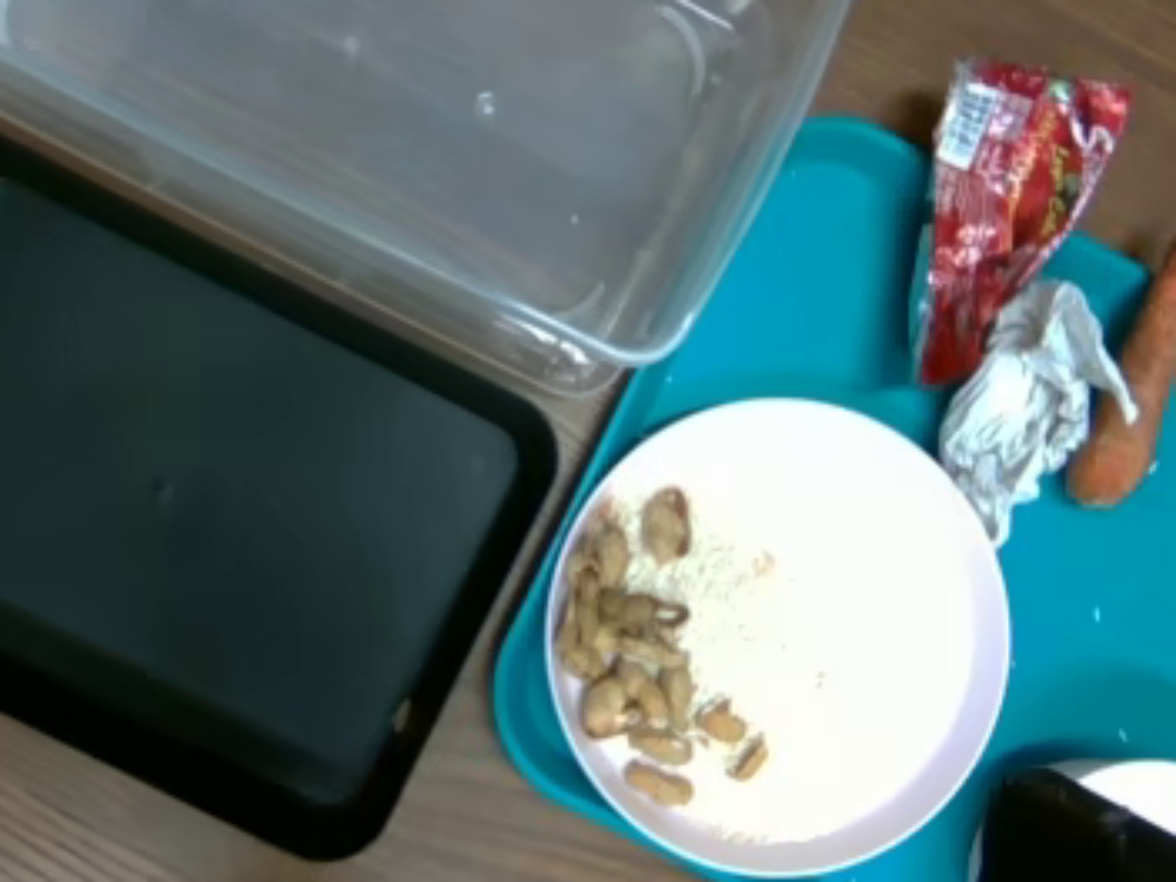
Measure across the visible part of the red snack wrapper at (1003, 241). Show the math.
Actual size ~ 12.0 cm
Edges: (970, 373), (1045, 75)
Size in pixels = sqrt((1045 - 970)**2 + (373 - 75)**2) = 307 px
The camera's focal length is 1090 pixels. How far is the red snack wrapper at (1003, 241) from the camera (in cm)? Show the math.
Distance = focal length * actual size / size in pixels = 1090 * 12.0 / 307 = 42.6 cm
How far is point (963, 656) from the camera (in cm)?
43.9
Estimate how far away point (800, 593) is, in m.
0.441
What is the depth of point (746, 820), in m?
0.435
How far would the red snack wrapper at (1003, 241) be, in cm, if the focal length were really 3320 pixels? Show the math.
Distance = focal length * actual size / size in pixels = 3320 * 12.0 / 307 = 129.8 cm
